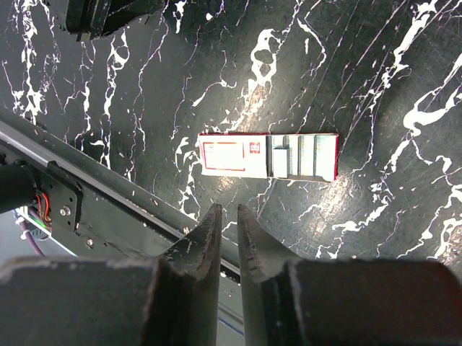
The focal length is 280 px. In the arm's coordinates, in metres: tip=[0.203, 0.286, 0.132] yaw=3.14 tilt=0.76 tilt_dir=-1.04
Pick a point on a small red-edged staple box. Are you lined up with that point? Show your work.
Small red-edged staple box: pixel (267, 155)
Going straight down, the gripper lands at: (287, 170)
Gap right in the image ~ -0.018 m
Gap up in the image ~ 0.012 m
Image right, in the arm's axes = (cos(yaw), sin(yaw)) = (cos(3.14), sin(3.14)) = (-1.000, 0.002)
Image up, in the arm's axes = (-sin(yaw), cos(yaw)) = (-0.002, -1.000)
Move = gap right * image right + gap up * image up = -0.018 * (-1.000, 0.002) + 0.012 * (-0.002, -1.000) = (0.018, -0.012) m
Target = tip + move = (0.203, 0.286) + (0.018, -0.012) = (0.221, 0.274) m
Length of the move = sqrt(0.018**2 + (-0.012)**2) = 0.022 m
Lined up (within 0.02 m)? 0.022 >= 0.02, so no
